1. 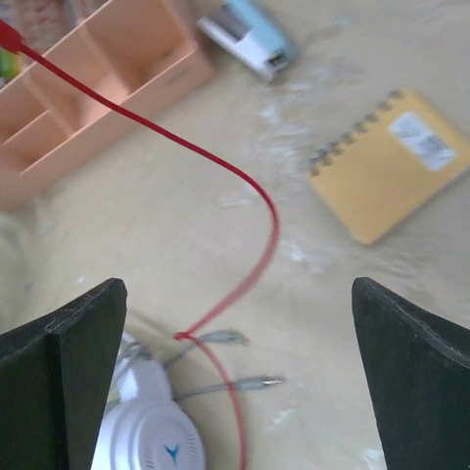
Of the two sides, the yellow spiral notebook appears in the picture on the right.
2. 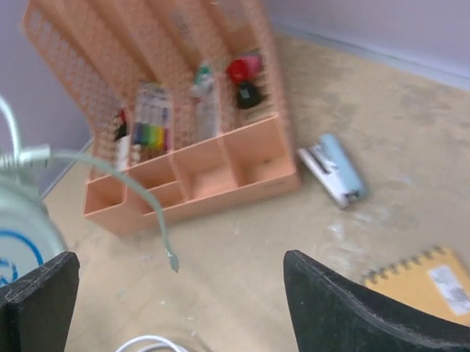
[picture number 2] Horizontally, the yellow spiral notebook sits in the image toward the right.
